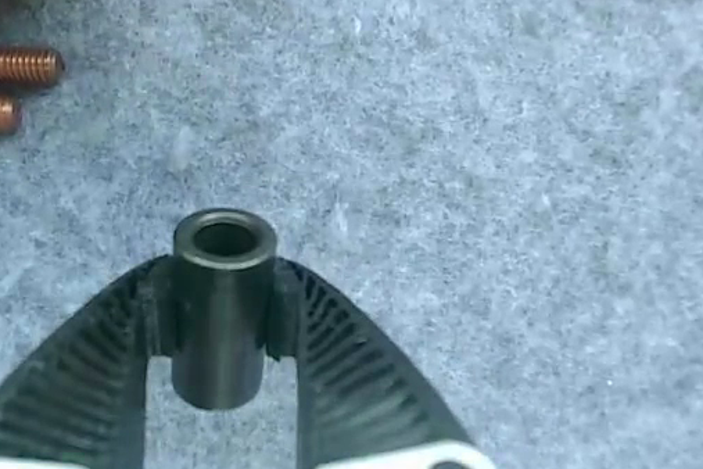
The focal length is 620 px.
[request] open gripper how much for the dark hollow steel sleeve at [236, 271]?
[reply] 1.7 centimetres.
